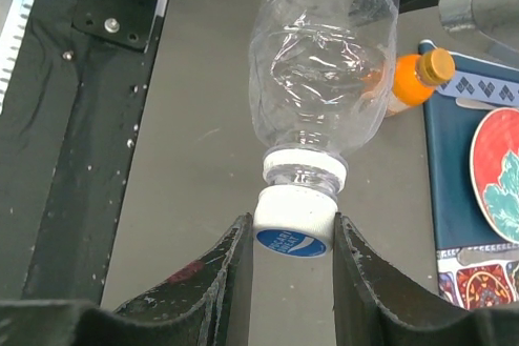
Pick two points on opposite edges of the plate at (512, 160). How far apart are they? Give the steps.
Actual size ≈ 21.7 cm
Opposite edges: (509, 108), (516, 243)
Size in pixels = sqrt((516 - 509)^2 + (243 - 108)^2) = 135 px
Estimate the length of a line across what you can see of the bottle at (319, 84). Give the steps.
Actual size ≈ 5.5 cm
Opposite edges: (250, 81), (389, 87)
Size in pixels = sqrt((389 - 250)^2 + (87 - 81)^2) = 139 px
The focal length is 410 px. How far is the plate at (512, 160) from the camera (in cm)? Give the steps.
Distance from the camera = focal length * actual size / size in pixels = 410 * 21.7 / 135 = 65.9 cm
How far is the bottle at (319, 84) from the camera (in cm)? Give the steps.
Distance from the camera = focal length * actual size / size in pixels = 410 * 5.5 / 139 = 16.2 cm
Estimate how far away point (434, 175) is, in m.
0.590
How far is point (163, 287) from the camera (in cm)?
8.4
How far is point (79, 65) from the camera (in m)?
0.389
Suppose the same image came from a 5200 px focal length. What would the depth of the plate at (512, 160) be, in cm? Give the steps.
Distance from the camera = focal length * actual size / size in pixels = 5200 * 21.7 / 135 = 835.9 cm
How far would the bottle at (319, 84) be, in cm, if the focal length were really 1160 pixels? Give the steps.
Distance from the camera = focal length * actual size / size in pixels = 1160 * 5.5 / 139 = 45.9 cm
